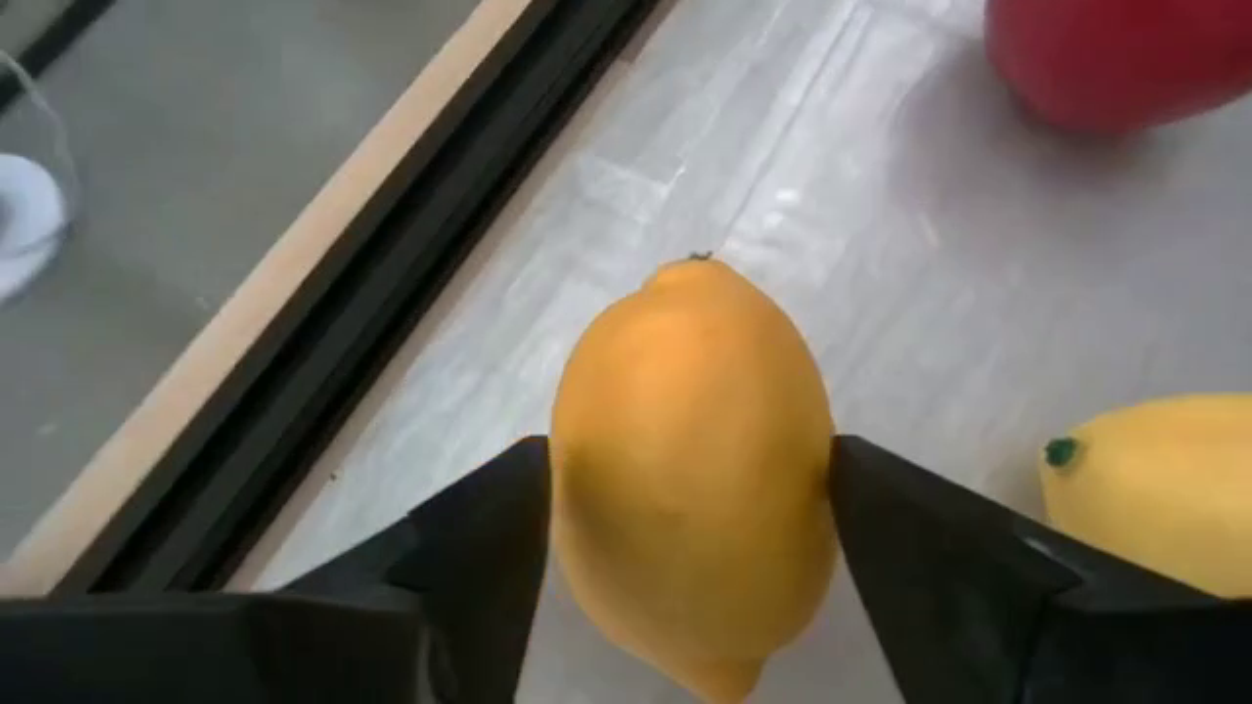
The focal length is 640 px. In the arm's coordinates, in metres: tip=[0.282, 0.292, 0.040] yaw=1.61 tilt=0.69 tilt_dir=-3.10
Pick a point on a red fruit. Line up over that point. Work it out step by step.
Red fruit: pixel (1123, 57)
Where the gripper would land: (690, 468)
Gap right in the picture ~ 0.095 m
Gap up in the picture ~ 0.086 m
Picture right, in the arm's axes = (cos(yaw), sin(yaw)) = (cos(1.61), sin(1.61)) = (-0.039, 0.999)
Picture up, in the arm's axes = (-sin(yaw), cos(yaw)) = (-0.999, -0.039)
Move = gap right * picture right + gap up * picture up = 0.095 * (-0.039, 0.999) + 0.086 * (-0.999, -0.039) = (-0.090, 0.092) m
Goal = tip + move = (0.282, 0.292) + (-0.090, 0.092) = (0.192, 0.384) m
Distance to move = sqrt((-0.090)**2 + 0.092**2) = 0.129 m
Already lined up (within 0.02 m)? 0.129 >= 0.02, so no
